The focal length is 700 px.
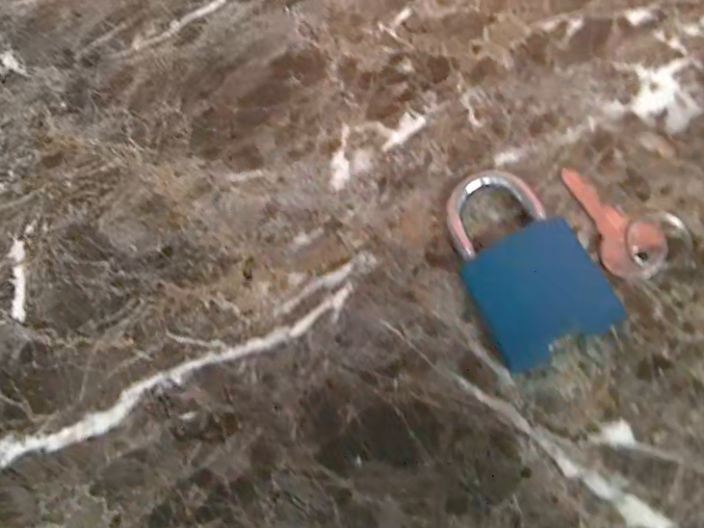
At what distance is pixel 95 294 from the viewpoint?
0.284 meters

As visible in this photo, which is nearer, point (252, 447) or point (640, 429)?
point (640, 429)

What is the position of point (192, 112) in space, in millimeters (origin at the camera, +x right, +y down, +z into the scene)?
(-74, -66, 310)

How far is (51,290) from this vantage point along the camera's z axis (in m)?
0.291

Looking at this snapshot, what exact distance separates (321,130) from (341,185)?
0.091 ft

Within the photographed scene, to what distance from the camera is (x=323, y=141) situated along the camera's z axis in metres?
0.283

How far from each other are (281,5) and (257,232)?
0.374ft

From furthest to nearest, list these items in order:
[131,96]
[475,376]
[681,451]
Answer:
[131,96]
[475,376]
[681,451]

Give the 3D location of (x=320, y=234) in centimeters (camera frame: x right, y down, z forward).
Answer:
(-1.3, -1.2, 26.6)

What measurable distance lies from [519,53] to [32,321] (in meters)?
0.222

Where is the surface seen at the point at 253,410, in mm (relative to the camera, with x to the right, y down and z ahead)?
(-35, 45, 246)

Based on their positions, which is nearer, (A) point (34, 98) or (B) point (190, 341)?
(B) point (190, 341)

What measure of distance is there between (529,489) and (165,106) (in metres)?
0.215

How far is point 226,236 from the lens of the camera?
10.92 inches

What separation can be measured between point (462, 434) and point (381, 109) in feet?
0.404

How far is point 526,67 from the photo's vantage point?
0.884 feet

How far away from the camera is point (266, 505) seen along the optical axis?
0.231 meters

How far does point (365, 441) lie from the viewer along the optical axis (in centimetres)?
23.1

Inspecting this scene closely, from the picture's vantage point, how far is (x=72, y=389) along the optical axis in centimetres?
26.8

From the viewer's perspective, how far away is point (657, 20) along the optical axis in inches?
10.31

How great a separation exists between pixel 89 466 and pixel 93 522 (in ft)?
0.059

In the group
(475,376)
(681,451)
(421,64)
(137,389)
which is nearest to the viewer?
(681,451)
